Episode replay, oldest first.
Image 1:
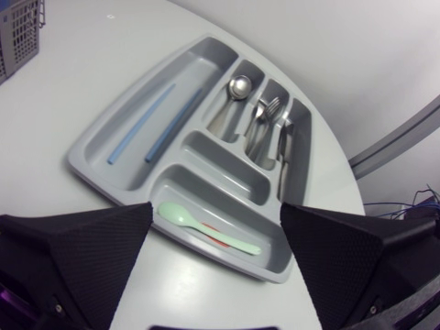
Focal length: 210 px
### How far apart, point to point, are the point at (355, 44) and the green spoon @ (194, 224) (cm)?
67.1 cm

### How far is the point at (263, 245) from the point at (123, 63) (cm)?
35.5 cm

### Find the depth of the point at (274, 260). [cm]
25.1 cm

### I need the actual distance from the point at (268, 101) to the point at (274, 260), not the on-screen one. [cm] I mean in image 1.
30.8 cm

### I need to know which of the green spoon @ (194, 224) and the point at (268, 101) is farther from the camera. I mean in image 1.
the point at (268, 101)

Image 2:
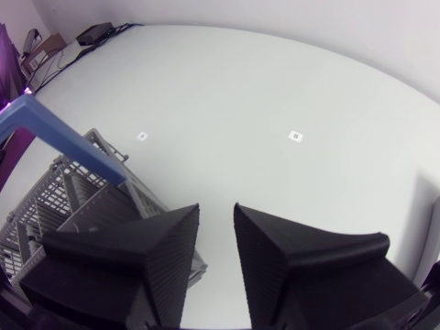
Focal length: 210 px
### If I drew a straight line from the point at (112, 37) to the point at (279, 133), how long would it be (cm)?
81.9 cm

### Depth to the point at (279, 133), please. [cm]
27.5 cm

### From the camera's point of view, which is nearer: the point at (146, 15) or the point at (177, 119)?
the point at (177, 119)

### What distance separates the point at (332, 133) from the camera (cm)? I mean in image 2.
26.0 cm

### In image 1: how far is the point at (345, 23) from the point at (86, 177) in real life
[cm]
71.0 cm

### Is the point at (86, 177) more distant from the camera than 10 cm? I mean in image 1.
yep

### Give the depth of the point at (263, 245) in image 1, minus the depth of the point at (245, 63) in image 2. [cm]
-10.7 cm

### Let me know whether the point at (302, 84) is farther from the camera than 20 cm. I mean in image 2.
yep

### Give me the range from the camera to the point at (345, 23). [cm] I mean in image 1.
42.8 cm

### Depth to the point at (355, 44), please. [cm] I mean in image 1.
46.6 cm

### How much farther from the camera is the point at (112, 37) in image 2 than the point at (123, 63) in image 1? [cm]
37.1 cm

